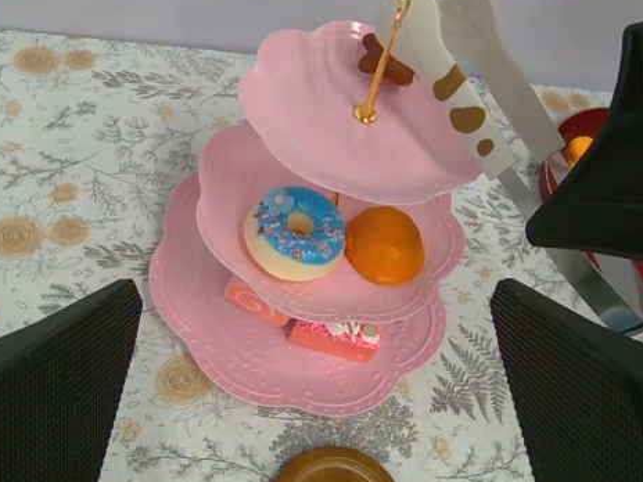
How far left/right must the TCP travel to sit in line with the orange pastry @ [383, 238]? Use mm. 41mm right
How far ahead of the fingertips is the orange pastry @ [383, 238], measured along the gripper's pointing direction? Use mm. 173mm
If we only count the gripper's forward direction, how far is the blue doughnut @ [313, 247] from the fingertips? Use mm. 150mm
